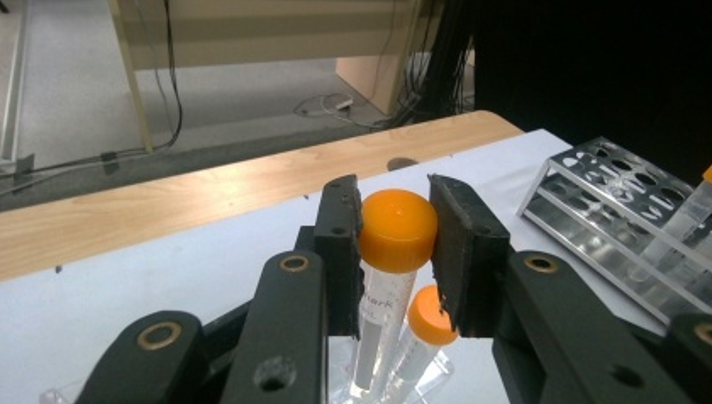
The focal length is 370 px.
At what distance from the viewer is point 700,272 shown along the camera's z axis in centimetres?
28.4

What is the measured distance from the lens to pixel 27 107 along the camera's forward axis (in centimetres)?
158.7

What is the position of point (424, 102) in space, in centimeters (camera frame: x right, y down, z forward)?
(29.2, -42.1, 156.3)

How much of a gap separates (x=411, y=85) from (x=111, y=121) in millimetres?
1382

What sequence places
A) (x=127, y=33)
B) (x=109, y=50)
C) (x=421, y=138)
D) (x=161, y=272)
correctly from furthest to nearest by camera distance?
1. (x=109, y=50)
2. (x=127, y=33)
3. (x=421, y=138)
4. (x=161, y=272)

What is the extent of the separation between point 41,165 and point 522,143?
1.606 m

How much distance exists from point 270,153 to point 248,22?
509 millimetres

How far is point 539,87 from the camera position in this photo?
1200mm

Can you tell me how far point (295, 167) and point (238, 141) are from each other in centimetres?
128.6

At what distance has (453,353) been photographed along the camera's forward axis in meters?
0.258

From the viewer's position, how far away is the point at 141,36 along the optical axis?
1.186m

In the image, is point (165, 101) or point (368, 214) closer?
point (368, 214)

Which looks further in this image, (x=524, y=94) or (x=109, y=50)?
(x=109, y=50)

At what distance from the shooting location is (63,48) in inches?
81.91

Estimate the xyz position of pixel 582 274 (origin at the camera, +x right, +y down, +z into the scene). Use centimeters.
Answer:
(20.9, 6.7, 33.7)

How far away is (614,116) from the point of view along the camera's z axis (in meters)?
1.018

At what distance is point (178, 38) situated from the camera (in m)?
1.246

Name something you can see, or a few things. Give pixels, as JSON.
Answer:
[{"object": "clear tube", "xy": [375, 325]}]
